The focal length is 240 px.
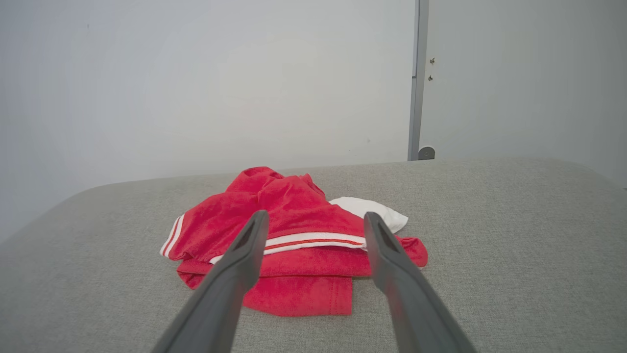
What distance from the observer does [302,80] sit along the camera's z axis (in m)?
0.600

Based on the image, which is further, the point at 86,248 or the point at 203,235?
the point at 86,248

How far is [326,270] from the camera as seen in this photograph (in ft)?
0.732

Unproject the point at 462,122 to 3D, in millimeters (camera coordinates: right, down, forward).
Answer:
(411, -147, 660)

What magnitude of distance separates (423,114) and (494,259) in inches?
20.32

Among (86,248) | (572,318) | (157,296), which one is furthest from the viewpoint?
(86,248)

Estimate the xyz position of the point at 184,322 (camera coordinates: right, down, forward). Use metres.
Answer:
(-0.033, 0.038, 0.062)

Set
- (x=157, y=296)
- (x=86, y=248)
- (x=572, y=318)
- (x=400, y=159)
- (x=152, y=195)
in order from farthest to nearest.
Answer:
(x=400, y=159) → (x=152, y=195) → (x=86, y=248) → (x=157, y=296) → (x=572, y=318)

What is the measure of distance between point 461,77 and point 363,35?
28.3 cm

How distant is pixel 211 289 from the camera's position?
2.88 inches

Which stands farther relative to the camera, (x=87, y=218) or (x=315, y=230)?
(x=87, y=218)

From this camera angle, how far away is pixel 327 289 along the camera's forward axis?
0.222 metres

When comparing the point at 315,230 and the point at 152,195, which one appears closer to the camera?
the point at 315,230

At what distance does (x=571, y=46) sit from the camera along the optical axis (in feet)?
1.723

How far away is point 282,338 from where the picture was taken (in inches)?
8.20

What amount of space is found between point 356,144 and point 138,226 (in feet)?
1.675

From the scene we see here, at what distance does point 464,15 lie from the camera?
539mm

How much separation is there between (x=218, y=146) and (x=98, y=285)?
0.500 metres

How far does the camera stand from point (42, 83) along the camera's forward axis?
0.709 metres

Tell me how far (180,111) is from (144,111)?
0.398ft

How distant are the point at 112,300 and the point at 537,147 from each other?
958 millimetres

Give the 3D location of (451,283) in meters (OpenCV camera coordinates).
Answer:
(0.130, 0.099, 0.225)

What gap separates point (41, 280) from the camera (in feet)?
1.056
